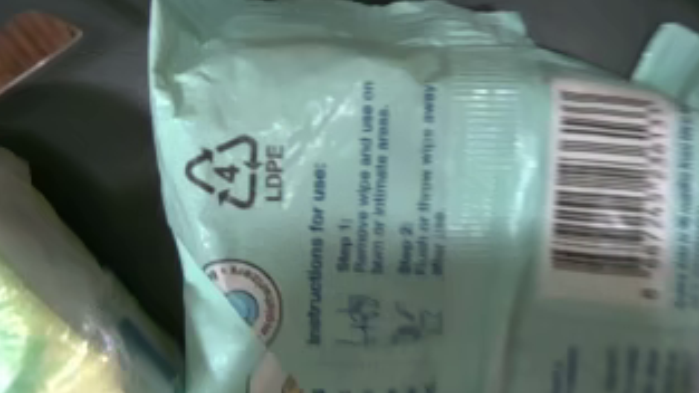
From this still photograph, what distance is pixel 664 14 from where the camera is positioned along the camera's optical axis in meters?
0.099

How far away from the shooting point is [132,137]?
119 mm

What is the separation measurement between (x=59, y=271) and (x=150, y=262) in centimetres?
1.6

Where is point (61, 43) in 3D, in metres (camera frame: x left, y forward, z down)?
(0.040, 0.106, -0.021)

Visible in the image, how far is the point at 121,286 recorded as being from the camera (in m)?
0.121

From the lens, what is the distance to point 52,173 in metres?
0.122

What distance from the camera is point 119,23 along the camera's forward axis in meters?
0.108

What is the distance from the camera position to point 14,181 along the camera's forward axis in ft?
0.379

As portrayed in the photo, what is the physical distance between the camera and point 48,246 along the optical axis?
11.1 centimetres

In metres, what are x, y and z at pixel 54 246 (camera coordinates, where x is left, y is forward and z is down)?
(0.043, 0.112, 0.008)

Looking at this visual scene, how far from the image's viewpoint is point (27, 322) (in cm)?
10.2

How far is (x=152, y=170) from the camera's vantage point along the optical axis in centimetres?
11.9

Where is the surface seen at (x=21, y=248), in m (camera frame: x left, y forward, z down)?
(0.045, 0.106, 0.008)
